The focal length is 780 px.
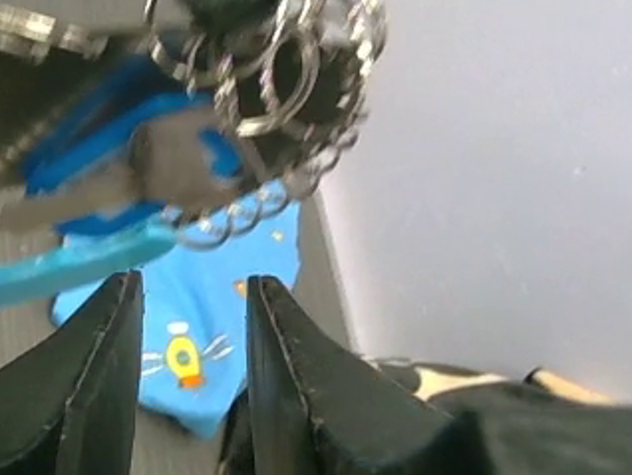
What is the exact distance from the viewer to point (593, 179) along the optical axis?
27.19 inches

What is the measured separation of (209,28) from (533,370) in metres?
0.613

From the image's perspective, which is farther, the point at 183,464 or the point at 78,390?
the point at 183,464

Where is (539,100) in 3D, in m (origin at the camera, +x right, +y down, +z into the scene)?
(0.196, -0.123, 0.724)

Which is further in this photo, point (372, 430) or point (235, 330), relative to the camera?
point (235, 330)

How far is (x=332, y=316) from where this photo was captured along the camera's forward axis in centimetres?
74.3

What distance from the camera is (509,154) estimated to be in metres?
0.731

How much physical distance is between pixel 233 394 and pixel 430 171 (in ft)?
1.141

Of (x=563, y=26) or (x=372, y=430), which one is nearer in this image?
(x=372, y=430)

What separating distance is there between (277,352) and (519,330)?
24.77 inches

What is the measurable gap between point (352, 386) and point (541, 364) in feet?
2.071

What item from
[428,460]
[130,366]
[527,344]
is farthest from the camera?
[527,344]

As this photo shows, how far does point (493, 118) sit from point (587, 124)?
0.270ft

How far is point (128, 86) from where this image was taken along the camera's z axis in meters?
0.124

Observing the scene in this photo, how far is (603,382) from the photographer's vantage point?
0.663 m

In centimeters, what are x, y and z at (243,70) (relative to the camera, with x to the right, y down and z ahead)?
(-1.2, -2.8, 12.8)

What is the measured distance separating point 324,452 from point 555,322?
655 mm

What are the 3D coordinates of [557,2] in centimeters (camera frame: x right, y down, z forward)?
(21.5, -21.2, 72.8)

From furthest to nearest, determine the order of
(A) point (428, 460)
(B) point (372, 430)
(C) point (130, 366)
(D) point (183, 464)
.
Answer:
(D) point (183, 464)
(C) point (130, 366)
(B) point (372, 430)
(A) point (428, 460)

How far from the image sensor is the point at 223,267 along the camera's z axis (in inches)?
22.71

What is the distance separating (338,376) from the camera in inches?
3.76

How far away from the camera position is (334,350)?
105 mm

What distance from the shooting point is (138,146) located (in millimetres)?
133
